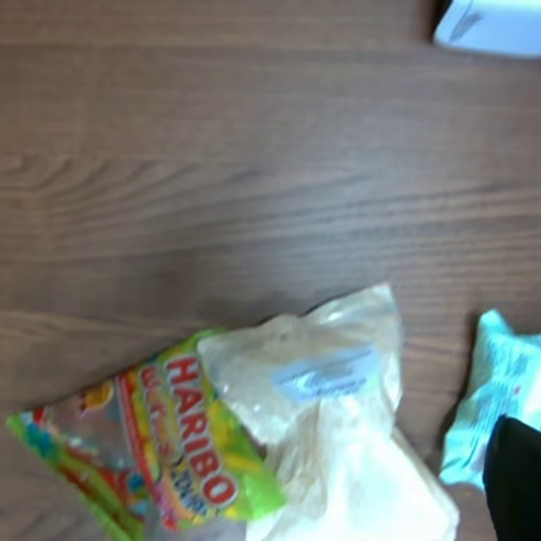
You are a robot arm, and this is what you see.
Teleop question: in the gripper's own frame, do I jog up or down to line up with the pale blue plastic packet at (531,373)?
down
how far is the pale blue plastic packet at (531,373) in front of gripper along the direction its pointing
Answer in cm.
approximately 19.1 cm
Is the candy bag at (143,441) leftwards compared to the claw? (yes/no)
yes
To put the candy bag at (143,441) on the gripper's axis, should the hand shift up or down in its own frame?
down
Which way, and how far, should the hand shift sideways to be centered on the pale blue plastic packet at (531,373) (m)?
0.204 m right
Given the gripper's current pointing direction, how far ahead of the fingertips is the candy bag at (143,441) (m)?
approximately 0.175 m
